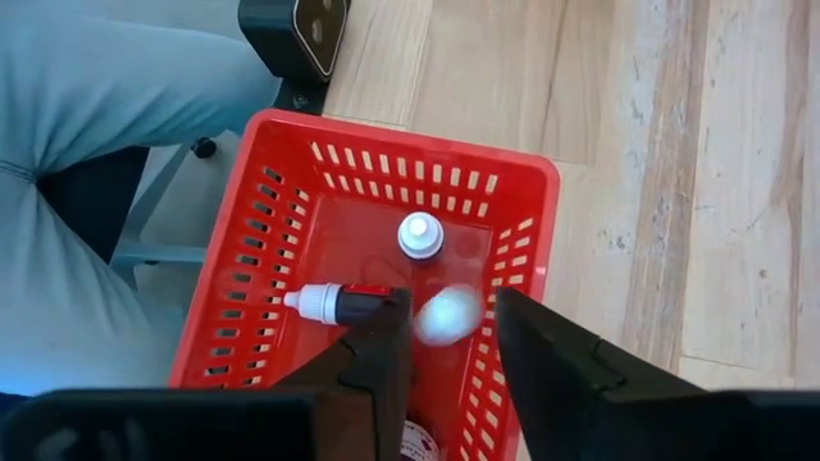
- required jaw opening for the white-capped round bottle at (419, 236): 2 cm
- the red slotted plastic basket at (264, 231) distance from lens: 17 cm
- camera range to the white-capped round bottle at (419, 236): 16 cm
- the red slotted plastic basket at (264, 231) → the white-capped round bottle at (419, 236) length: 6 cm
